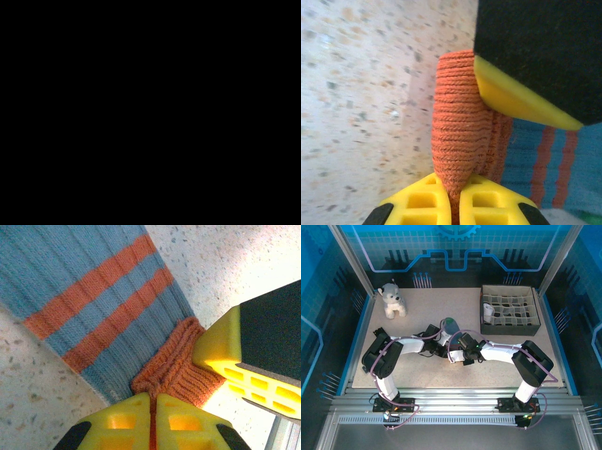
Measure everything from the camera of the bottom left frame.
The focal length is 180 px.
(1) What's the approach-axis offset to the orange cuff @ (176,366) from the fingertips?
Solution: It's 17 millimetres.
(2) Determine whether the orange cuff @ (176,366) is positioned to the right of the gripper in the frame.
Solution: yes
